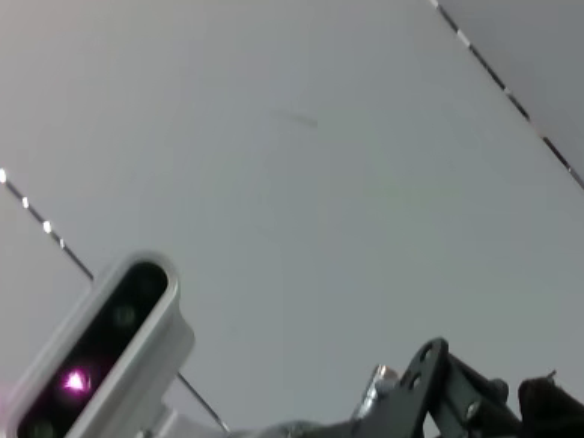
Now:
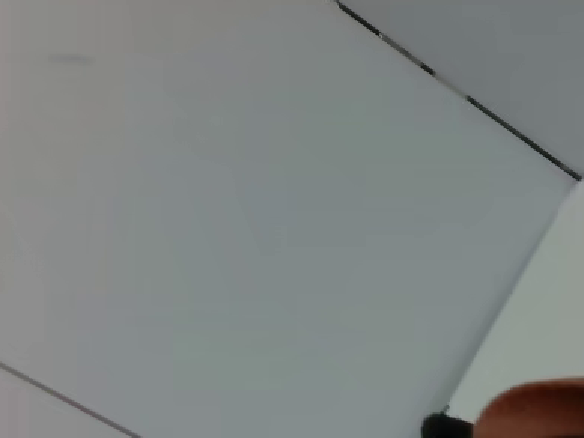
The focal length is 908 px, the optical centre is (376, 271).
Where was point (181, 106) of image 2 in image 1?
[380, 184]
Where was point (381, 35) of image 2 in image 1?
[571, 171]
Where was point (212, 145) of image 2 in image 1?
[397, 224]
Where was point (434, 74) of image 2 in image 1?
out of view
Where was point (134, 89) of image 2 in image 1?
[346, 160]
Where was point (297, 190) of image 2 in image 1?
[457, 284]
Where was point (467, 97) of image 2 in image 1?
out of view
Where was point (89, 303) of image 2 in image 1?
[252, 328]
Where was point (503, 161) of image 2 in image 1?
out of view
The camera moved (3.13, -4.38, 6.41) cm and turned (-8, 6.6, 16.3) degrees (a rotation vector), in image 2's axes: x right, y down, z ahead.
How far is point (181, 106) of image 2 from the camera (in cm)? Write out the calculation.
Match in image 1: (380, 184)
Lens distortion: small
Corrected for the turn = (380, 184) rotated by (8, -6.6, -16.3) degrees = (231, 71)
Shift in x = 231 - 181 = 50 px
Pixels from centre = 231 - 376 = -145 px
Depth = (focal length * move right - pixels from centre * move ahead) / shift = (908 * 3.13 - (-145) * 6.41) / 50 = (2842.04 - (-929.45)) / 50 = 3771.49 / 50 = 75.4 cm
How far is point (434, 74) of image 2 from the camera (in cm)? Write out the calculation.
Match in image 1: out of view, so can't triangulate
Estimated depth ≈ 81.6 cm
